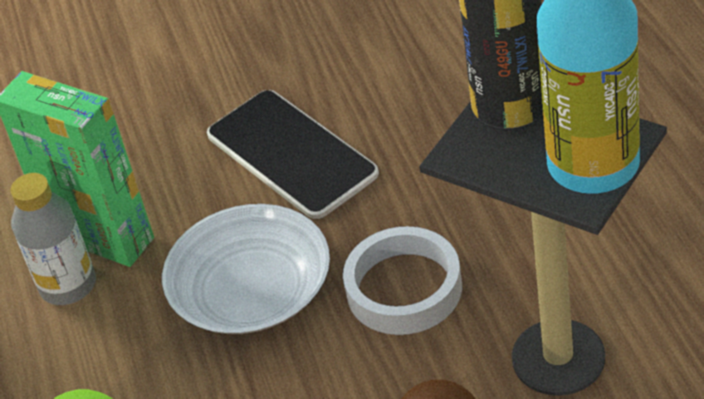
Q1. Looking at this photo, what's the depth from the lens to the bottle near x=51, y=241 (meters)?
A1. 1.33m.

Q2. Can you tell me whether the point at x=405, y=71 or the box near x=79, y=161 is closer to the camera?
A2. The box near x=79, y=161.

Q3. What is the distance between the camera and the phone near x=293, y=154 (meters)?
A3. 1.46m.

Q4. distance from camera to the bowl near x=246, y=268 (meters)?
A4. 1.38m.

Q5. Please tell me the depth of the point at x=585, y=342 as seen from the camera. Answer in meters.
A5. 1.28m.

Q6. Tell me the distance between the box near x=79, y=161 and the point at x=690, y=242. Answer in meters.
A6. 0.50m.

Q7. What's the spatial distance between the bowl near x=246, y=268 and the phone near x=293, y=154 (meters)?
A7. 0.13m.

